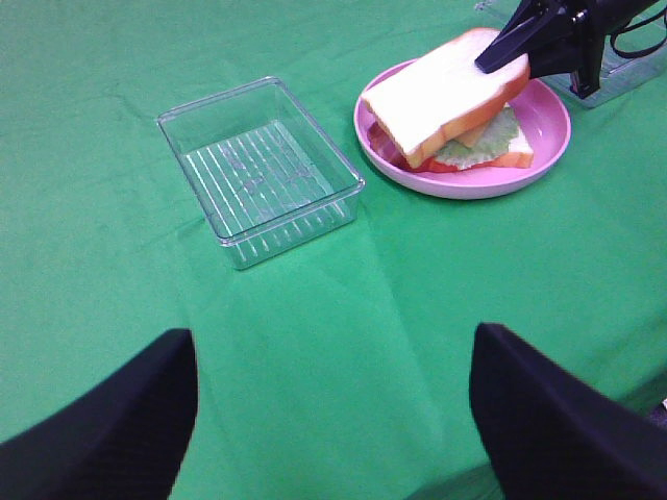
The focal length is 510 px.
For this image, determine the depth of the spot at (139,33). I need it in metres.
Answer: 0.715 metres
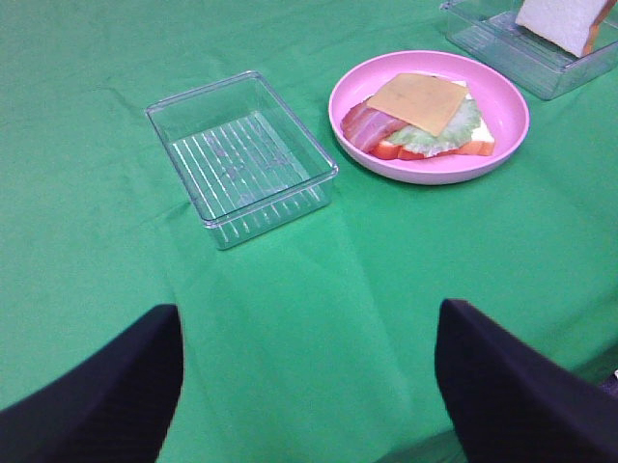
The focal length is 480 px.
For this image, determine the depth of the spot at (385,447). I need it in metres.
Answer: 0.327 metres
